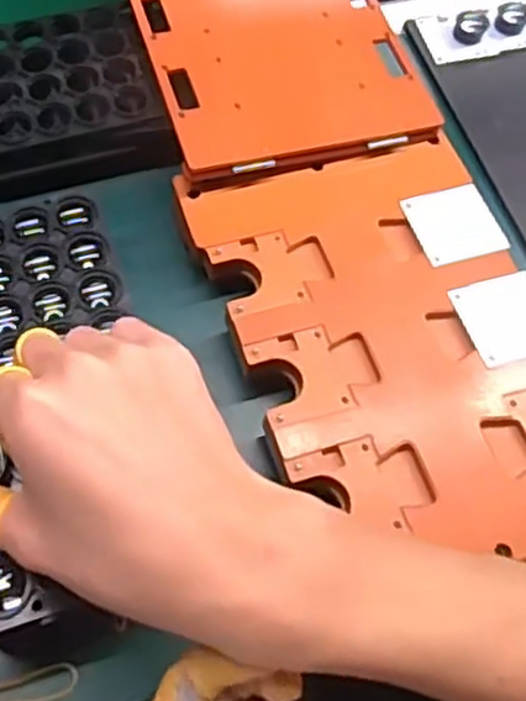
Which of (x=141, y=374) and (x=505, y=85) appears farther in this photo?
(x=505, y=85)

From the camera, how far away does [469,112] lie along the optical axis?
54.1cm

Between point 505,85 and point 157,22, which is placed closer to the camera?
point 157,22

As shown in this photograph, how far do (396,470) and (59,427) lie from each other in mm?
182

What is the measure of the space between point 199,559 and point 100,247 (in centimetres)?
18.3

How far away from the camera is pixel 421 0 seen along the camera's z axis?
0.576m

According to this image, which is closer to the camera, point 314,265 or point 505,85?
point 314,265

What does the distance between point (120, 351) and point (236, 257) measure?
15.0cm

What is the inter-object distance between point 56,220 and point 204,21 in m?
0.165

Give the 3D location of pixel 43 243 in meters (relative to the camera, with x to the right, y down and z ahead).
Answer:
(-0.113, -0.055, 0.409)

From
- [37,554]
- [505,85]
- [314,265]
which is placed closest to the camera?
[37,554]

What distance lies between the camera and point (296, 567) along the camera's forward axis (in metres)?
0.292

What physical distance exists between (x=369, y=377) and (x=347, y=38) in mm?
216

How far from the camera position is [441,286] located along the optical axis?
449 mm

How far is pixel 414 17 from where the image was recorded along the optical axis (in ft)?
1.882

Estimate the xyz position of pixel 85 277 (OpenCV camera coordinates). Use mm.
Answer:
(-90, -37, 404)

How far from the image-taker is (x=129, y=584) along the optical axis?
11.29 inches

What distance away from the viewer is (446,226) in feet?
1.516

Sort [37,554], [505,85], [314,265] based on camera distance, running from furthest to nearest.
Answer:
[505,85], [314,265], [37,554]

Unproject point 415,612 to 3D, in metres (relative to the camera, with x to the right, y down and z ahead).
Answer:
(0.050, 0.086, 0.305)

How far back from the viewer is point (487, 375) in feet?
1.412

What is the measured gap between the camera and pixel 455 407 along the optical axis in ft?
1.389

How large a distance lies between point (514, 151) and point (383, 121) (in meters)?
0.112
